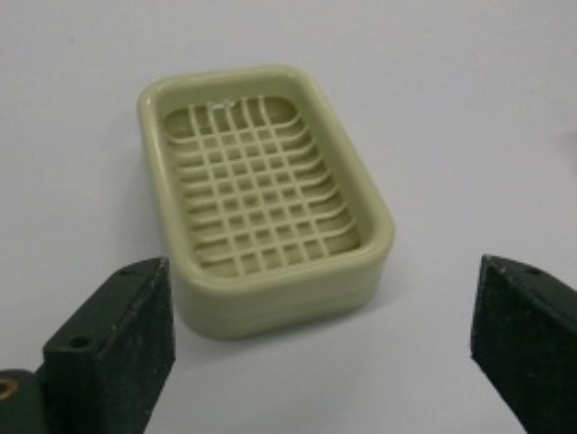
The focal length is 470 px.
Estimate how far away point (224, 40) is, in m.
0.30
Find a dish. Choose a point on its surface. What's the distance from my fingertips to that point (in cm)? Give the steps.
Where the fingertips would meet: at (315, 291), depth ≈ 11.4 cm
Dish: at (263, 196), depth ≈ 20.6 cm
Forward = object depth - fingertip depth = 20.6 - 11.4 = 9.2 cm
Right of the fingertips ≈ -1.5 cm
Down from the fingertips ≈ -3.6 cm
Total distance = √(forward² + right² + down²) = √(9.2² + (-1.5)² + (-3.6)²) = 10.0 cm
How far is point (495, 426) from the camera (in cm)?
17.0
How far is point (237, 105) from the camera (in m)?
0.23
